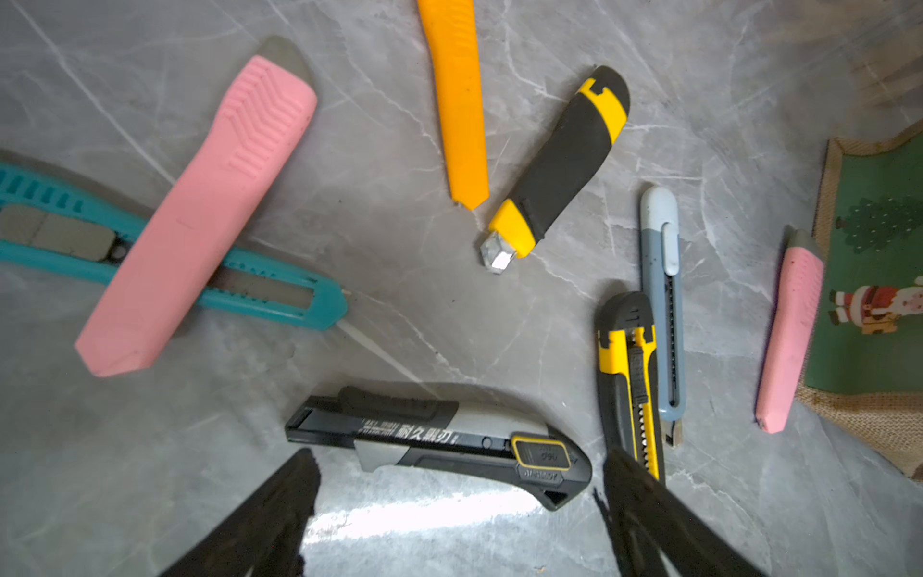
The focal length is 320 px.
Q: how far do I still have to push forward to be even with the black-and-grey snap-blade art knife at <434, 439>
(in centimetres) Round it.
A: 5
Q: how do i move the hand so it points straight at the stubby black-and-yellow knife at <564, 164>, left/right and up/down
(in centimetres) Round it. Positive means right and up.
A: (7, 6)
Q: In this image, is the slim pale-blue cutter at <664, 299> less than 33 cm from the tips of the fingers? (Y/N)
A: Y
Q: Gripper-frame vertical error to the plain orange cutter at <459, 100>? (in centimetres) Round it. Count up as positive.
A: 9
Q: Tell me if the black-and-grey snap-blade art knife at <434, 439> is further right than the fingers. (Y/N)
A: N
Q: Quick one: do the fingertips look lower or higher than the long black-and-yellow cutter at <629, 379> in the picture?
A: lower
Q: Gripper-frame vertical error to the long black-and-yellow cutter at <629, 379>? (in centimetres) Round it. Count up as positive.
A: -5
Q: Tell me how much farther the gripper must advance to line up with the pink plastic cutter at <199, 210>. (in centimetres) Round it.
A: 7
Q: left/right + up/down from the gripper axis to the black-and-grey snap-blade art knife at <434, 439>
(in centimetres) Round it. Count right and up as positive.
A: (-1, -5)
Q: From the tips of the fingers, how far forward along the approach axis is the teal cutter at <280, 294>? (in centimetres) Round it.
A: 7
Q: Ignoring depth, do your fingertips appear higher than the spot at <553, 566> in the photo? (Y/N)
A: Y
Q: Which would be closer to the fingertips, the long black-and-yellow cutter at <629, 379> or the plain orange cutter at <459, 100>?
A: long black-and-yellow cutter
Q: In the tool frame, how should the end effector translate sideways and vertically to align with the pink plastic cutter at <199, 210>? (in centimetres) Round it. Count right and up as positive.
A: (-11, 5)
